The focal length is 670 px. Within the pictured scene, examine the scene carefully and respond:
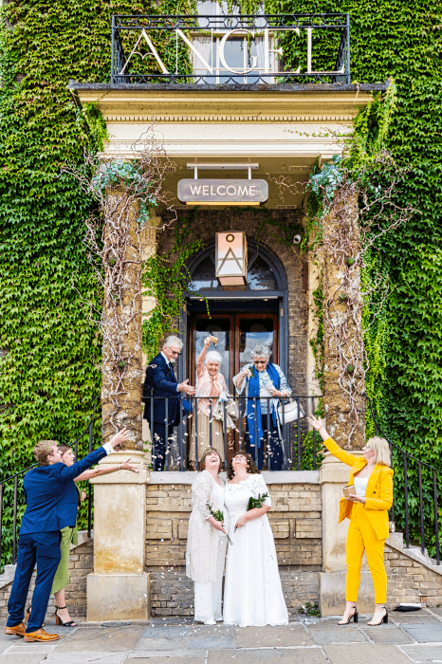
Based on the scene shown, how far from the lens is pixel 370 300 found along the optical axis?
855 cm

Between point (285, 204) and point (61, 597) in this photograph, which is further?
point (285, 204)

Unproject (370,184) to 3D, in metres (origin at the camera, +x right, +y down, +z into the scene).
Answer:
(1.81, -1.78, 8.10)

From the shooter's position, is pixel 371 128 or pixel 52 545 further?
pixel 371 128

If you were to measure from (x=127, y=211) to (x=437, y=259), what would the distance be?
3978 millimetres

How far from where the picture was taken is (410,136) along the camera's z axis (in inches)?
346

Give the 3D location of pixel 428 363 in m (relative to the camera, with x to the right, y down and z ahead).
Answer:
(2.63, 0.40, 8.50)

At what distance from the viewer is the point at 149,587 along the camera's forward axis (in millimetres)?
6797

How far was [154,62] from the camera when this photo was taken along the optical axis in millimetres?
9062

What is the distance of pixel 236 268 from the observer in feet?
26.9

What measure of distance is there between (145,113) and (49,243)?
2235 mm

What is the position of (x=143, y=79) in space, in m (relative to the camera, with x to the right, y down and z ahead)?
(-1.02, -3.33, 8.83)

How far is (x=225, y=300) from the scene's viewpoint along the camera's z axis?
9383mm

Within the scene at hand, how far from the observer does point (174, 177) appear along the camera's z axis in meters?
8.27

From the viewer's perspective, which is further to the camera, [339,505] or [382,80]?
[382,80]

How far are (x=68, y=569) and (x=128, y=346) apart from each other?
7.87 feet

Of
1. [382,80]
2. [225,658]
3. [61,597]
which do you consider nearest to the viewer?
[225,658]

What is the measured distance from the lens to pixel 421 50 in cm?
892

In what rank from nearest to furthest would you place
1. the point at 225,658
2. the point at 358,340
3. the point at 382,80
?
the point at 225,658
the point at 358,340
the point at 382,80

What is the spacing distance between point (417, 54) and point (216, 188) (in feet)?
12.4

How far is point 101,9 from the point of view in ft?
30.2

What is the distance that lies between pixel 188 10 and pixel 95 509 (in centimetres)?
681

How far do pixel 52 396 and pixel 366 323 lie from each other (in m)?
4.04
